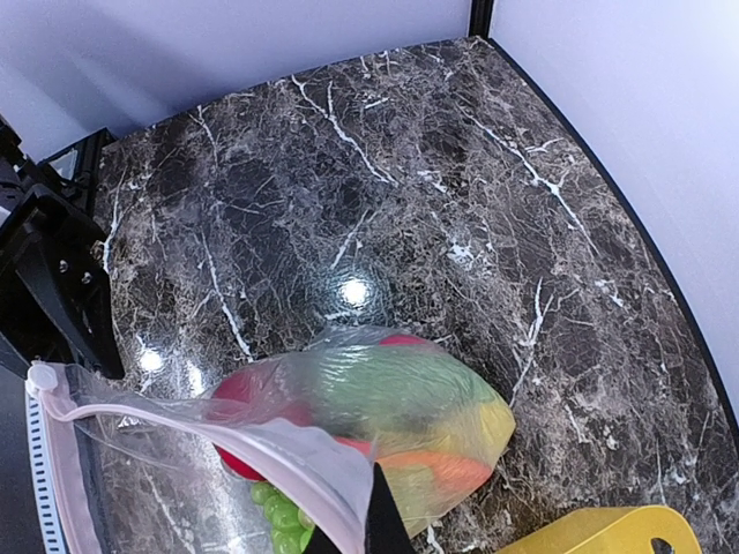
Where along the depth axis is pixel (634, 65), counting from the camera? 35.3 centimeters
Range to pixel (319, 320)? 40.4 centimeters
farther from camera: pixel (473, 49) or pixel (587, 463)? pixel (473, 49)
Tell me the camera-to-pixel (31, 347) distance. 15.3 centimeters
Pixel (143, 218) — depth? 48.2 centimeters
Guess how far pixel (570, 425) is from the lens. 33.5 centimeters
